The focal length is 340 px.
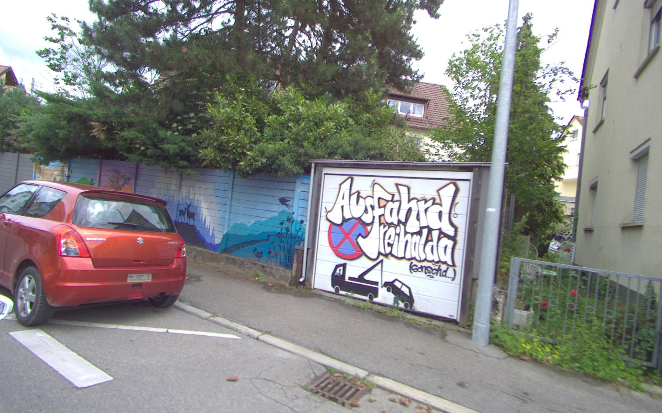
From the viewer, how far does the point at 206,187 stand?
26.2ft

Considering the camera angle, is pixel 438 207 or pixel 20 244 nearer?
pixel 20 244

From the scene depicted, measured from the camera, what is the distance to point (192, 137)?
7.96 metres

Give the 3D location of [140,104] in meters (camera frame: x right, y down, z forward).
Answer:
(-4.62, -2.57, 8.17)

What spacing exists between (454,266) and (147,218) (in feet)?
14.7

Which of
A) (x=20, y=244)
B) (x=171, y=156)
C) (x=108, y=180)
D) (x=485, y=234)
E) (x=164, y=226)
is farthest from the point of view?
(x=108, y=180)

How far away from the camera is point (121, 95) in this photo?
29.5ft

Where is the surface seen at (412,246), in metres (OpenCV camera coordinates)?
(1.33, 0.49, 5.63)

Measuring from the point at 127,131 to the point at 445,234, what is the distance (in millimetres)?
6691

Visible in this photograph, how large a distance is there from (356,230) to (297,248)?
121 centimetres

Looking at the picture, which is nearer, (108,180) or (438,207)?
(438,207)

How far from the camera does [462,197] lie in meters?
5.34

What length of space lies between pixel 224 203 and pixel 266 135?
1898 mm

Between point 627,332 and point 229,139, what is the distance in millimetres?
6700

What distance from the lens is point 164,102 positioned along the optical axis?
22.6ft

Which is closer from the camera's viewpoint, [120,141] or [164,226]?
[164,226]

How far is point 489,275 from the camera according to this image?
15.2 feet

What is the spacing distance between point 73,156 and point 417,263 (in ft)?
36.4

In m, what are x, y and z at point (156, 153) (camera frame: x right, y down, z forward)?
(-3.79, -1.28, 7.31)

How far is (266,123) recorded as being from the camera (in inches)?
289

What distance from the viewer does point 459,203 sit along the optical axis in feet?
17.6

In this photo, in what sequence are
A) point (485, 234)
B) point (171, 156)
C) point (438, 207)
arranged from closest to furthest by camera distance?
point (485, 234) → point (438, 207) → point (171, 156)

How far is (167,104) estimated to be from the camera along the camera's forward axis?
696 centimetres
